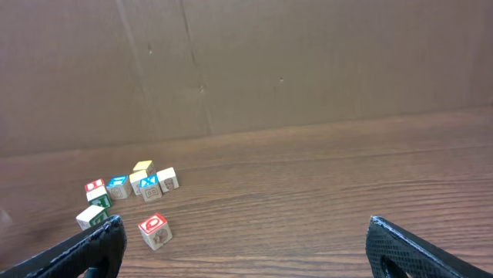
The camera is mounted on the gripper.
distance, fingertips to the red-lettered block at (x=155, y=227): 0.28m
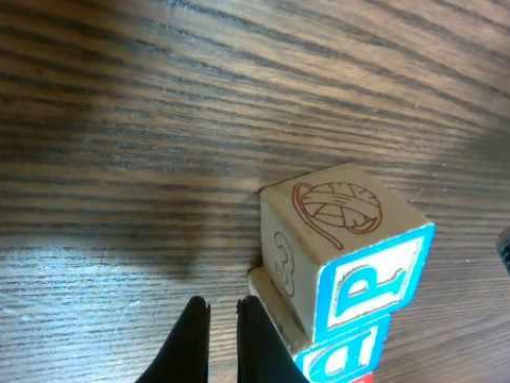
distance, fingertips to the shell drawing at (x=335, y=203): 0.04m
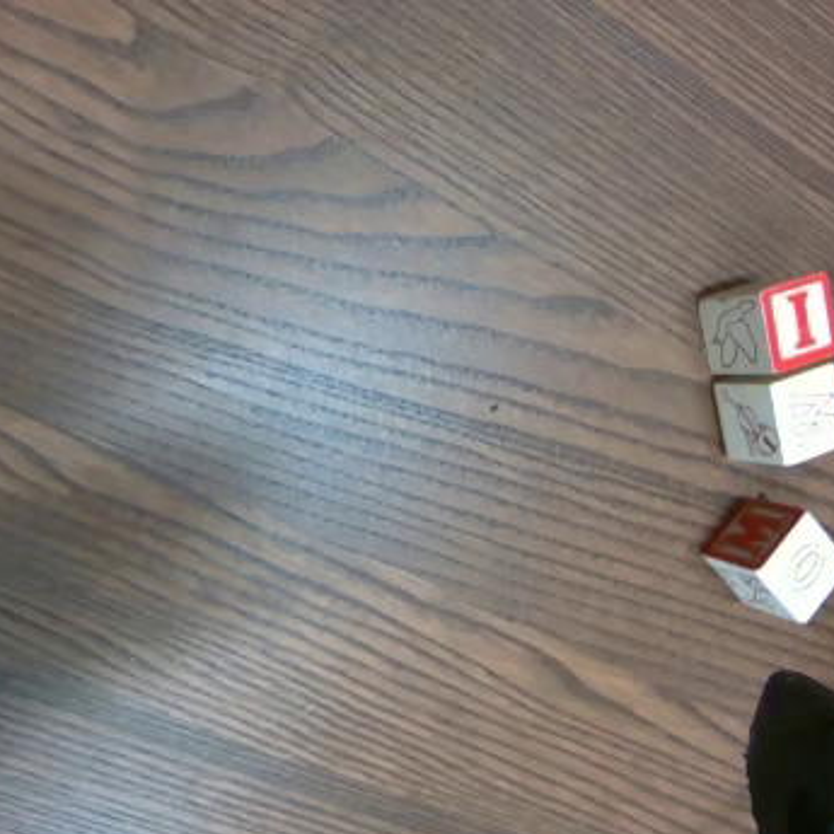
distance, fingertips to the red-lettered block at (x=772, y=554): 0.24m
